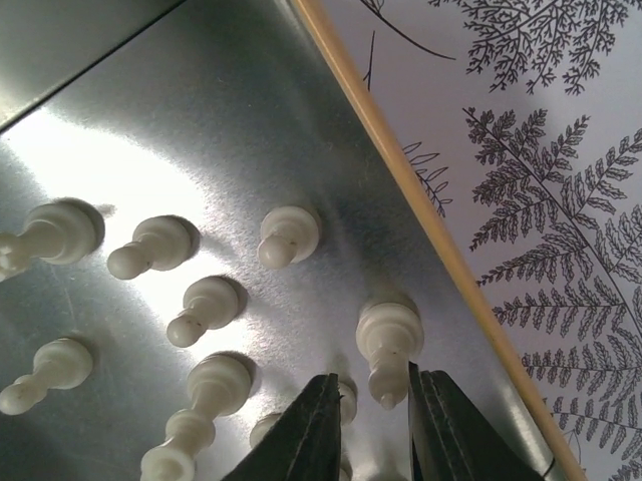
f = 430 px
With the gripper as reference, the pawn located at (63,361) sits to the left.
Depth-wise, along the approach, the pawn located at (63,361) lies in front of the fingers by 27 mm.
